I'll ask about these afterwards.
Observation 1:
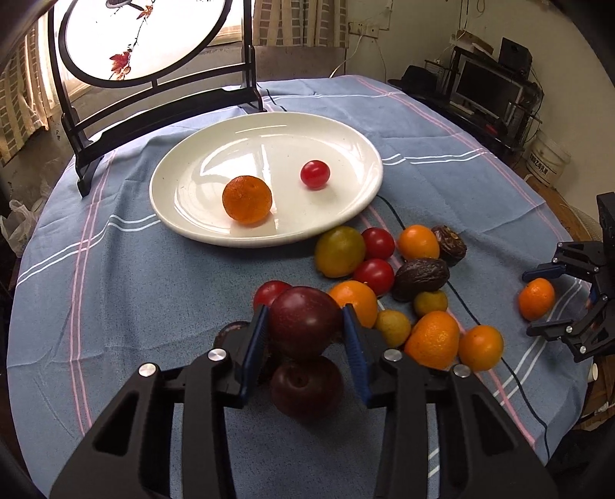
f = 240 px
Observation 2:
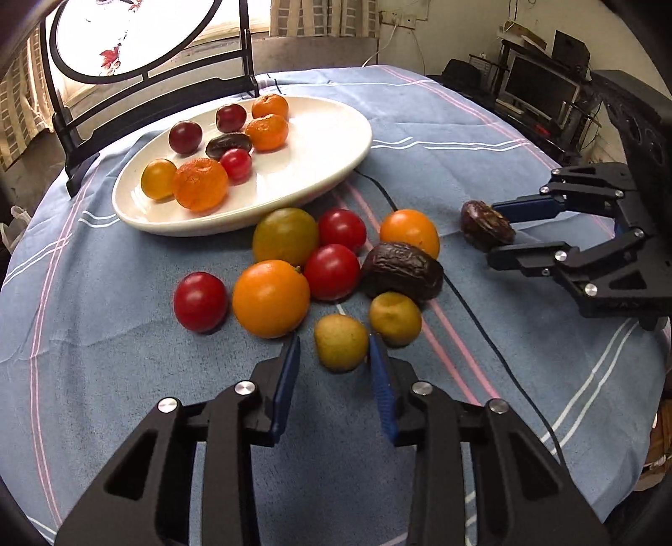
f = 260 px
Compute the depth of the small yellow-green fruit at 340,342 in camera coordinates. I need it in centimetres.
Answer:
11.1 cm
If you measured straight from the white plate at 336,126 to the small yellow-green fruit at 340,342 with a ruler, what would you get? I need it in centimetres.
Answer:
23.5 cm
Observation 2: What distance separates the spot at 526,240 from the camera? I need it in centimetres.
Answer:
16.2 cm
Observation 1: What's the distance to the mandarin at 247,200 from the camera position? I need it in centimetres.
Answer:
18.6 cm
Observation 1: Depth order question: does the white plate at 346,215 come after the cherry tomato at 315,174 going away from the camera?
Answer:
no
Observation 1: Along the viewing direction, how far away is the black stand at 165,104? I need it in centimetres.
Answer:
30.0 cm
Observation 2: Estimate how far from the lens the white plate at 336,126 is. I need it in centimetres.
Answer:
24.6 cm
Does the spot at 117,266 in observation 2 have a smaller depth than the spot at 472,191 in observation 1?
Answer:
yes
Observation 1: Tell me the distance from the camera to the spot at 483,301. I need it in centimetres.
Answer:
17.3 cm
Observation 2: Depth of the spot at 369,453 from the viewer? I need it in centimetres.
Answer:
9.7 cm
